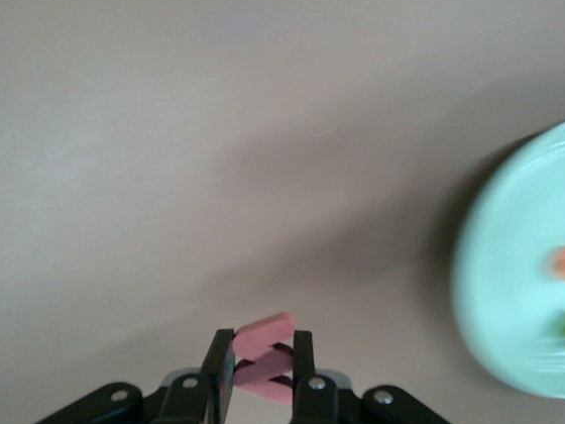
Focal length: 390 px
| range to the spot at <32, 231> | 24.6 centimeters |
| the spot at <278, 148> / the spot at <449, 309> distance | 16.4 centimeters |
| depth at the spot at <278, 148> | 24.4 centimeters |
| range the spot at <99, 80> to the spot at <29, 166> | 6.8 centimeters |
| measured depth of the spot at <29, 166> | 23.8 centimeters |
